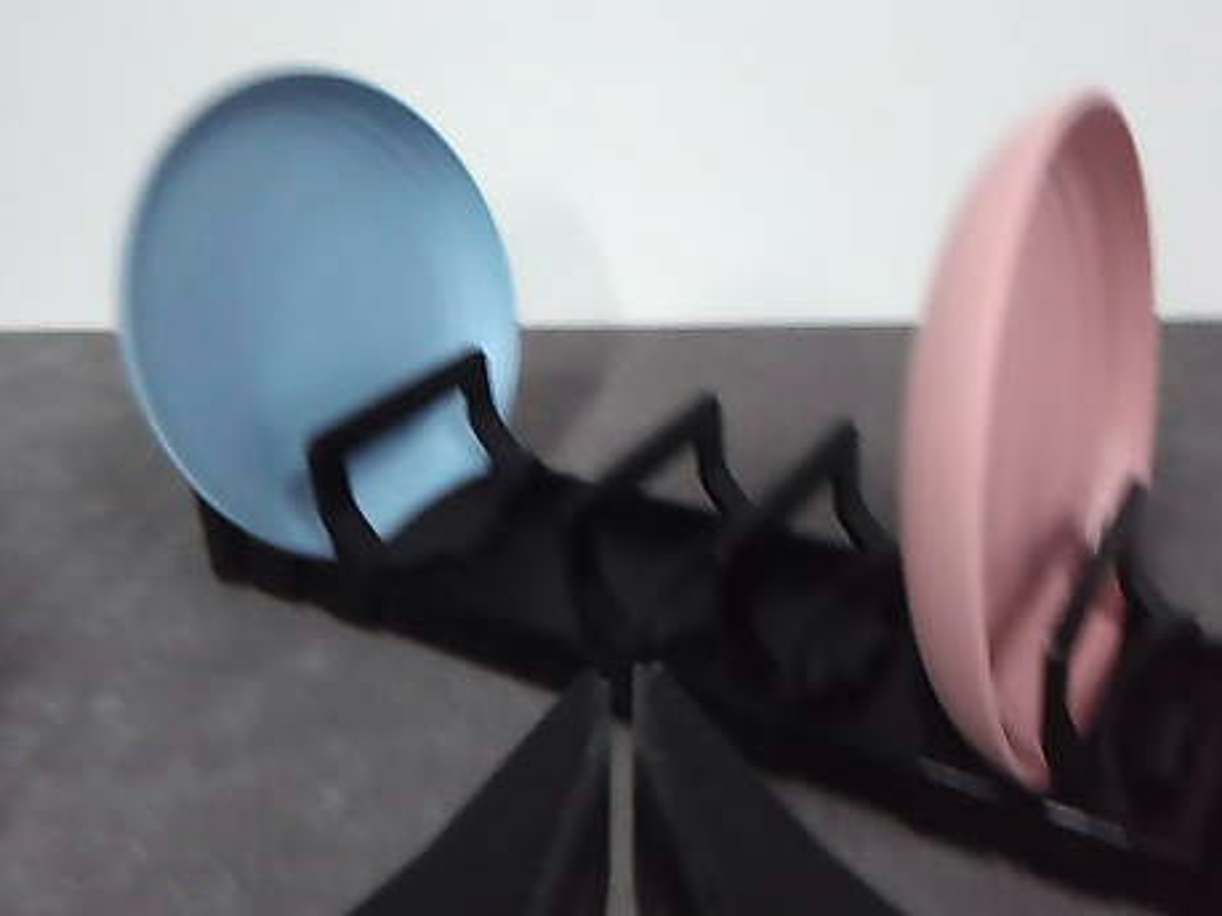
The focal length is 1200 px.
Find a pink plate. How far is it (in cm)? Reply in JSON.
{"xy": [1028, 419], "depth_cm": 38.9}
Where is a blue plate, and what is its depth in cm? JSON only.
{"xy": [312, 246], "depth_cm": 50.8}
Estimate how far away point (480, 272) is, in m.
0.557
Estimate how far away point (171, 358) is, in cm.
44.3
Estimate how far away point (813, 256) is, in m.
0.726
